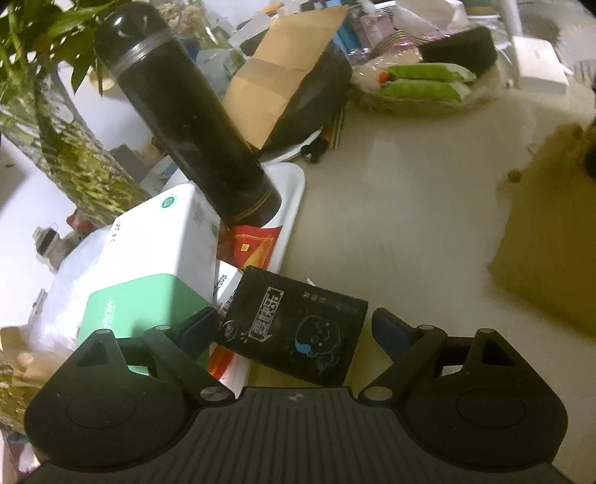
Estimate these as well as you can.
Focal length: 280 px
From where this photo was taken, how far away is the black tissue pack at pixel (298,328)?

14cm, roughly.

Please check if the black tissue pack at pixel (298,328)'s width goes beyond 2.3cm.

Yes

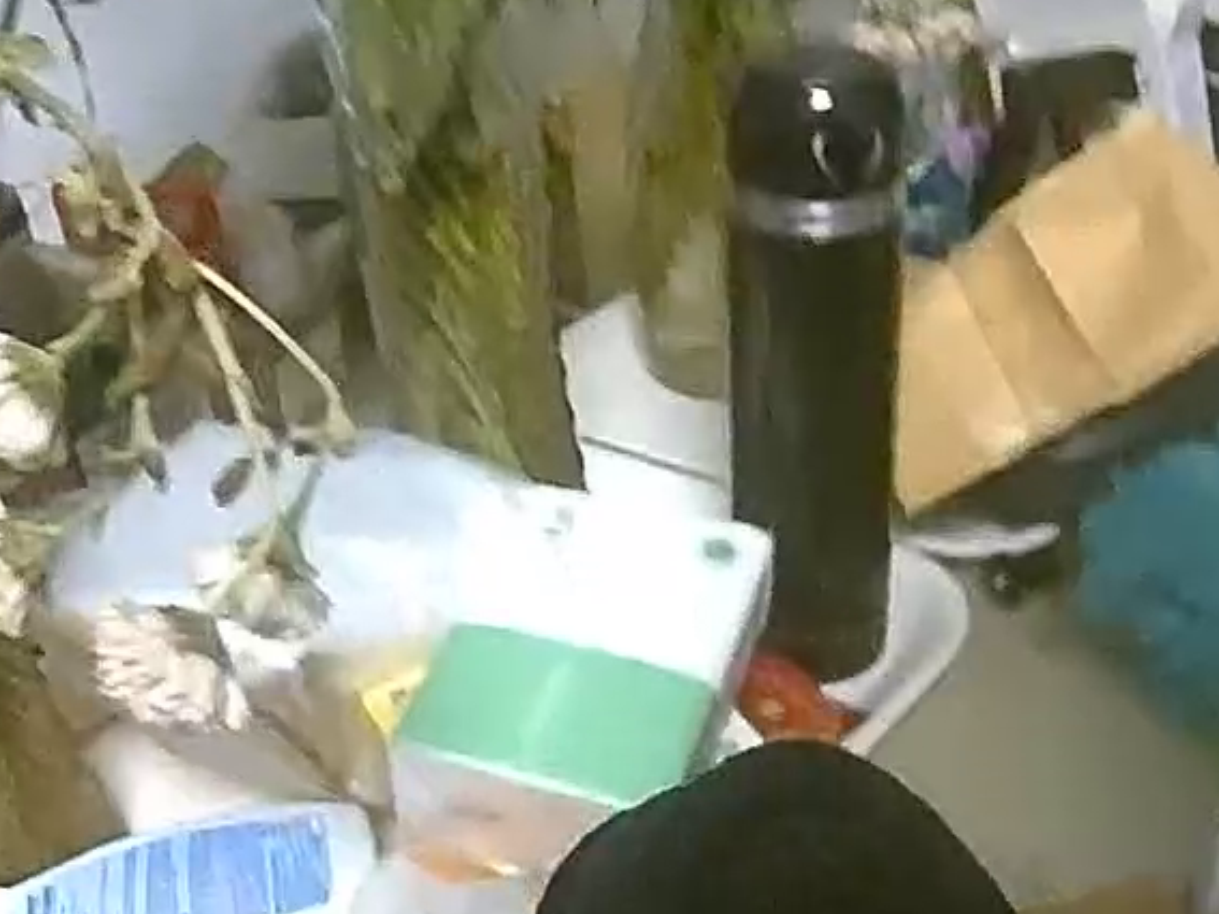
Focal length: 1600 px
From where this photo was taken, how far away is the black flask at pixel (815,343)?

53cm, roughly.

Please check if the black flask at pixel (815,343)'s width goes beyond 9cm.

No

